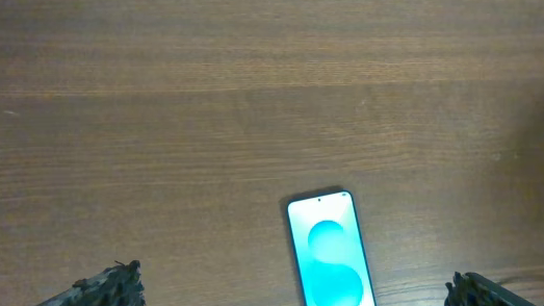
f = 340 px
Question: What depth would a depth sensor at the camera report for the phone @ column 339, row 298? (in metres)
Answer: 0.359

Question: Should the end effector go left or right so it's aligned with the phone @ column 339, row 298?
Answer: right

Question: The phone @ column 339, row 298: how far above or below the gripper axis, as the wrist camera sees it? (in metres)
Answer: 0.210 down

